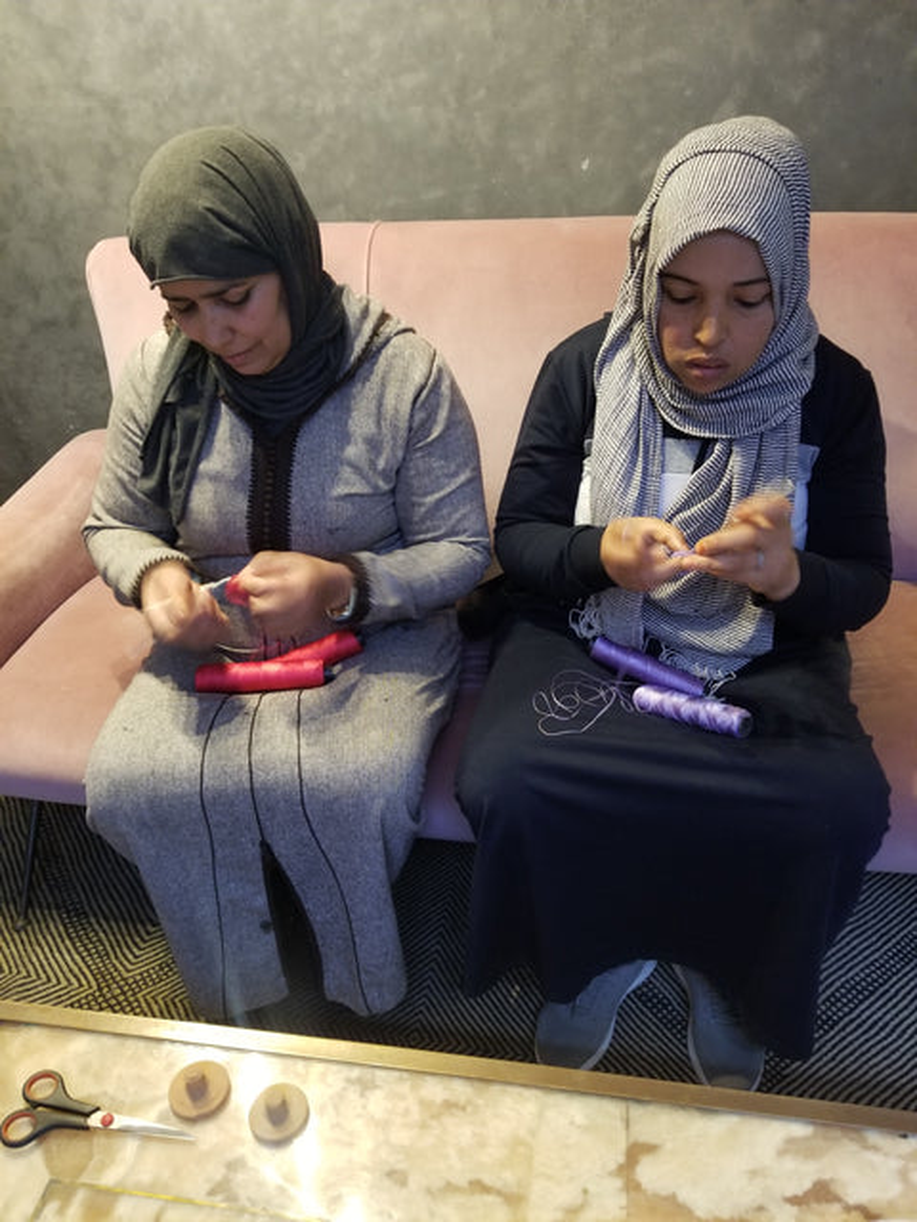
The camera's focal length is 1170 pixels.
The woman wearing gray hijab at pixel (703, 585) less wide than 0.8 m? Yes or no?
Yes.
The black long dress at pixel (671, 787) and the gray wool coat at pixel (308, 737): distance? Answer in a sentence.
The black long dress at pixel (671, 787) and the gray wool coat at pixel (308, 737) are 0.45 m apart.
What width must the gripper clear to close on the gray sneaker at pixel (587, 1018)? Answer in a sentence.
To fit around the gray sneaker at pixel (587, 1018), the fingers should spread 0.10 m.
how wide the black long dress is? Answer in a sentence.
The estimated width of the black long dress is 0.49 m.
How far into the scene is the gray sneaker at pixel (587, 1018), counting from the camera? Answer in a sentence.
From the lens, the gray sneaker at pixel (587, 1018) is about 1.56 m away.
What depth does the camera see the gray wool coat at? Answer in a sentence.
From the look of it, the gray wool coat is 1.45 m from the camera.
